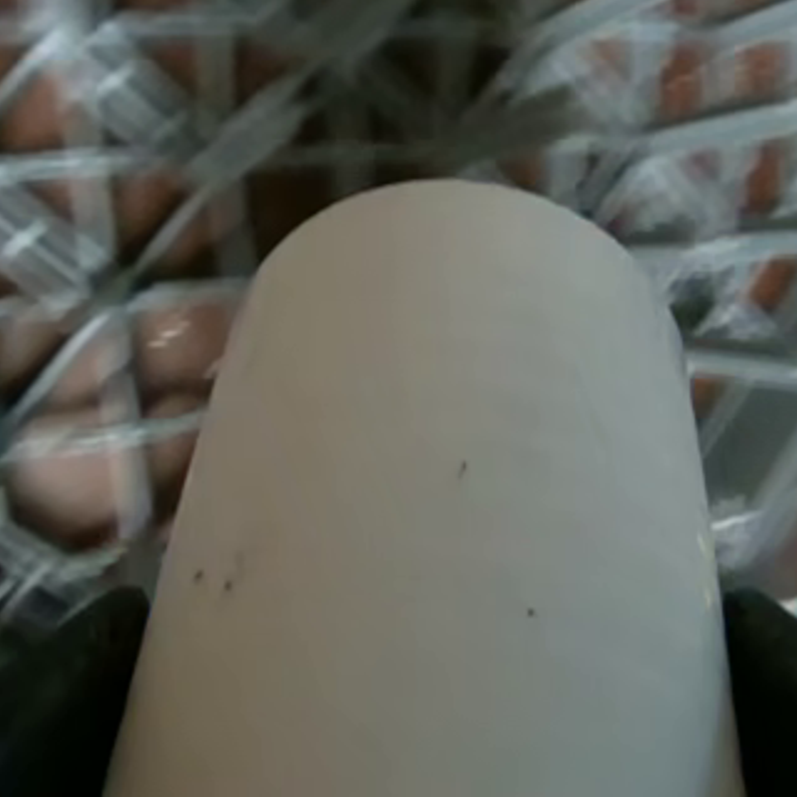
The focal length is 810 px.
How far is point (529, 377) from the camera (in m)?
0.09
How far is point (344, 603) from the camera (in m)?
0.07
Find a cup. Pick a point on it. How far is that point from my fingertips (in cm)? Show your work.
Where the fingertips would meet: at (414, 636), depth ≈ 9.5 cm
Cup: at (454, 499), depth ≈ 7.6 cm
Ahead = object depth - fingertip depth = 7.6 - 9.5 = -1.9 cm
Right of the fingertips ≈ 0.4 cm
Down from the fingertips ≈ -2.0 cm
Straight-line distance = √(ahead² + right² + down²) = √((-1.9)² + 0.4² + (-2.0)²) = 2.8 cm
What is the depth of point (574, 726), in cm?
6.6
